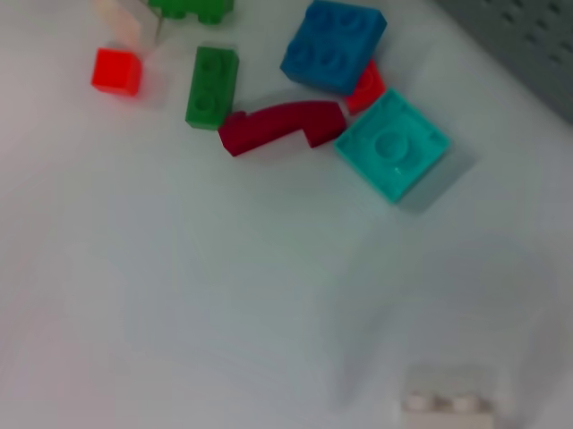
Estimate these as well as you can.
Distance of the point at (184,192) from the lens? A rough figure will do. Around 226 mm
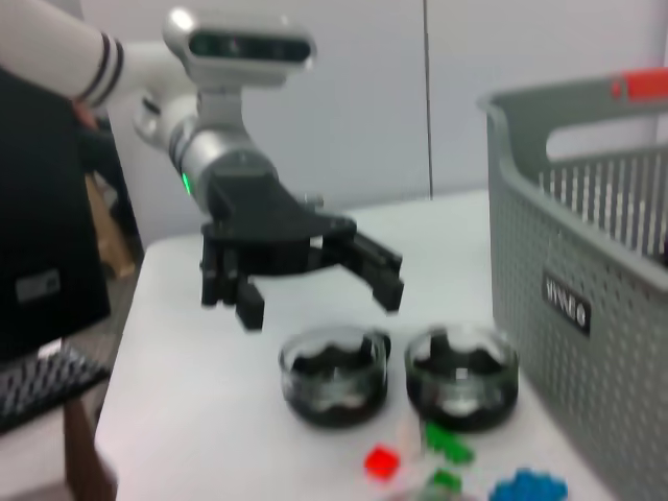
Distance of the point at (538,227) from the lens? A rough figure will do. Around 374 mm
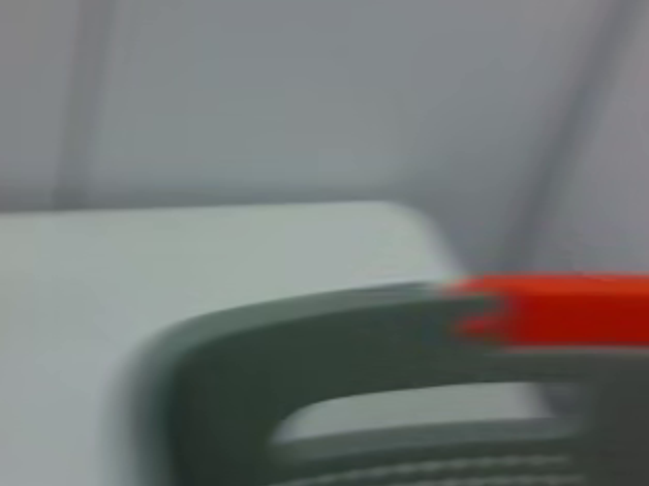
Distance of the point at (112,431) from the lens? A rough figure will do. Around 570 mm
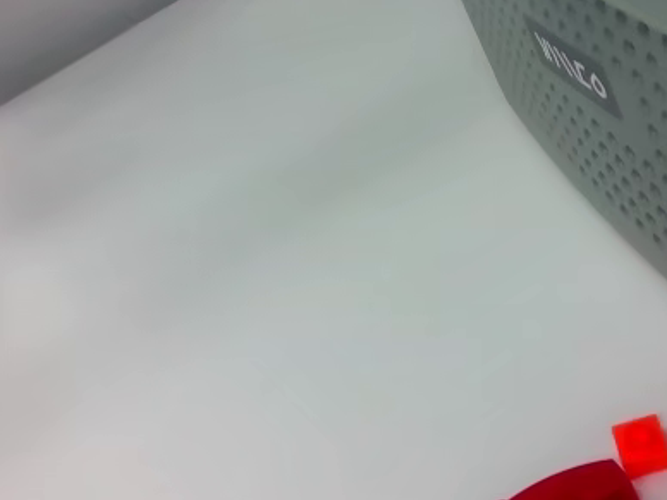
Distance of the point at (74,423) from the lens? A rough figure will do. Around 481 mm
